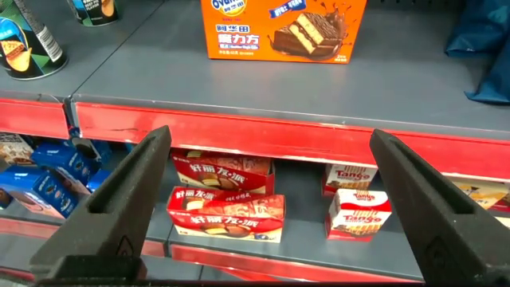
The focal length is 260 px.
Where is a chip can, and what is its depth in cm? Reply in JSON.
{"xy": [96, 13], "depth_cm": 40.9}
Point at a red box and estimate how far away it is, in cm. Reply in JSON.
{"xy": [211, 214], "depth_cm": 52.4}
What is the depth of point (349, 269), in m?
0.536
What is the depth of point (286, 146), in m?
0.265
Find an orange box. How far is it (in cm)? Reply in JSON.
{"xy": [268, 30], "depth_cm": 29.7}
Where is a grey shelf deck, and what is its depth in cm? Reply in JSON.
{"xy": [395, 91], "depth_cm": 27.7}
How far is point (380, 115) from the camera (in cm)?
25.2
